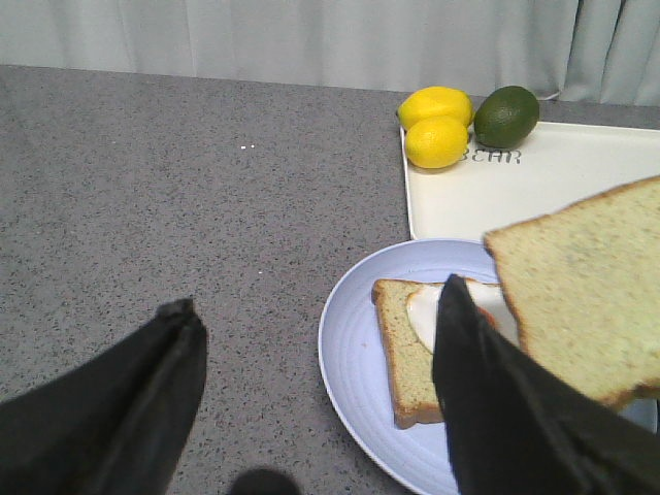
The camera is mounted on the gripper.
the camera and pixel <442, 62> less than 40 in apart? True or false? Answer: true
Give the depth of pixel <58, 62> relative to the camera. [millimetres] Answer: Its depth is about 726 mm.
